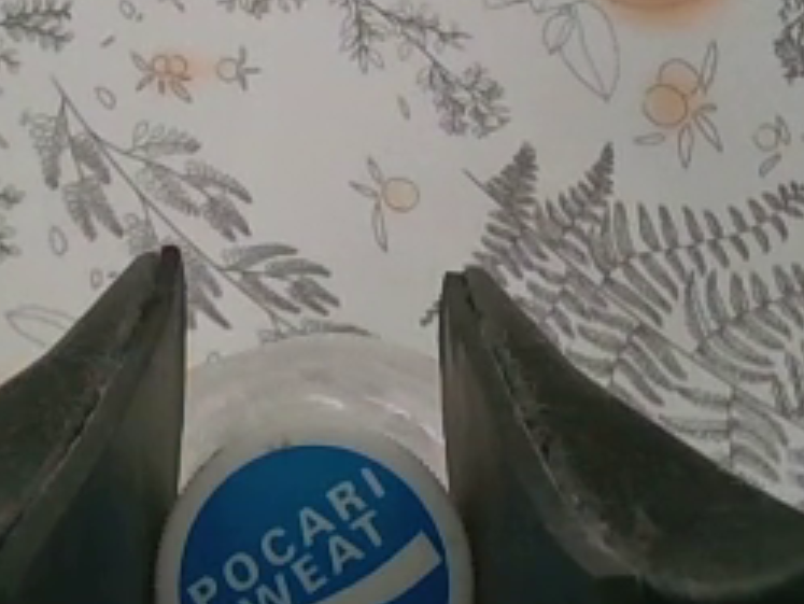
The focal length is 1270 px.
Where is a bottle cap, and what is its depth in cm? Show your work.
Location: (314, 595)
Endpoints: (159, 589), (469, 589)
Span in pixels = 469 - 159 = 310 px
Real span: about 2.7 cm
Depth = focal length * real span / span in pixels = 1270 * 2.7 / 310 = 11.1 cm
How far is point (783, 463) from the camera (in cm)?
27.7
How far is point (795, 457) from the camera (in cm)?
27.7
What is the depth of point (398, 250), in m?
0.296
